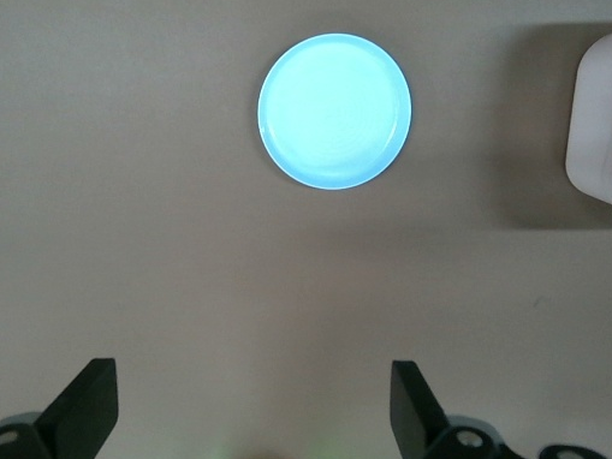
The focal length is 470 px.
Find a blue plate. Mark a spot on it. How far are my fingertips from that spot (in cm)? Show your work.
Where the fingertips would meet: at (253, 386), depth: about 16.4 cm
Blue plate: at (333, 103), depth: about 57.7 cm
Ahead = object depth - fingertip depth = 57.7 - 16.4 = 41.3 cm
Right of the fingertips: about 7.3 cm
Down from the fingertips: about -19.5 cm
Straight-line distance = sqrt(ahead^2 + right^2 + down^2) = sqrt(41.3^2 + 7.3^2 + (-19.5)^2) = 46.3 cm
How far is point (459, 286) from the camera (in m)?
0.636
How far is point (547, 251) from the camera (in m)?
0.625
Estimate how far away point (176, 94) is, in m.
0.578
